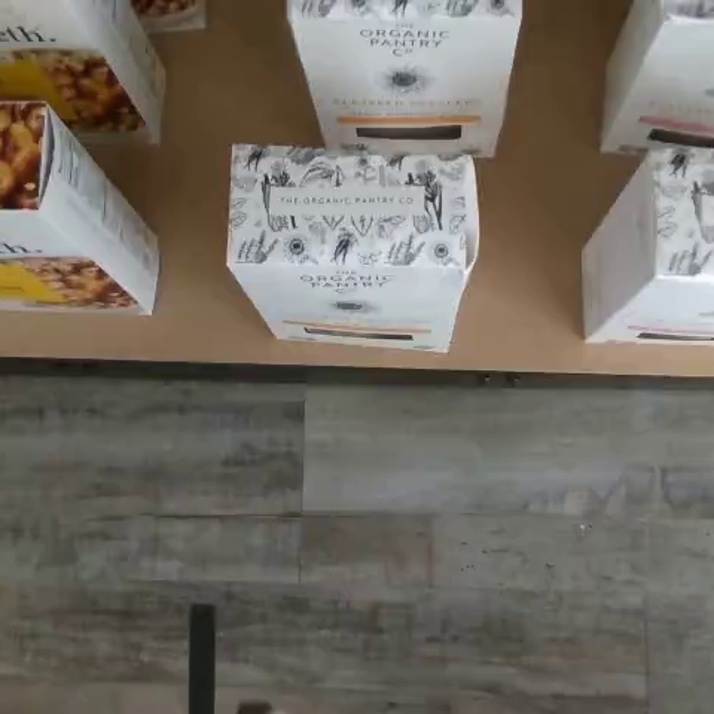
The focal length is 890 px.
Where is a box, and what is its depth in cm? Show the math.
Position in the image: (354, 249)
Edges: (230, 242), (476, 255)
Size in pixels = sqrt((476 - 230)**2 + (255 - 242)**2) = 246 px
Actual size ~ 12.2 cm
Depth = focal length * actual size / size in pixels = 890 * 12.2 / 246 = 44.1 cm
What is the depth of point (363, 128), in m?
0.591
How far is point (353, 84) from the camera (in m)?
0.533
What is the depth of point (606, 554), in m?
0.646
